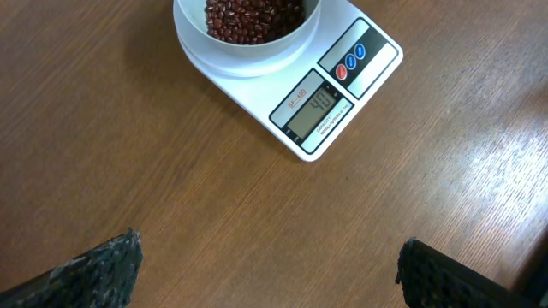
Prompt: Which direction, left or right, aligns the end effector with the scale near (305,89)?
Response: Right

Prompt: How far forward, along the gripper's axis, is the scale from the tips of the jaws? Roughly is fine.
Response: 8 in

